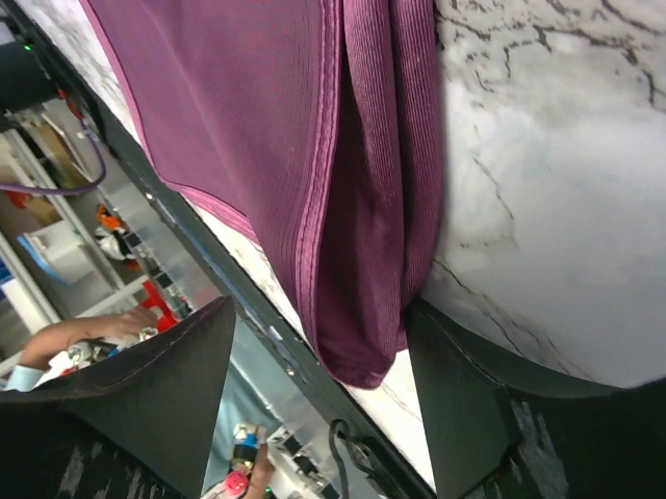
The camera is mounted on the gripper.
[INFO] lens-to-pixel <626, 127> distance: 0.066 m
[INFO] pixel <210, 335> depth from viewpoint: 0.121 m
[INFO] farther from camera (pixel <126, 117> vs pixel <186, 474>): pixel <126, 117>
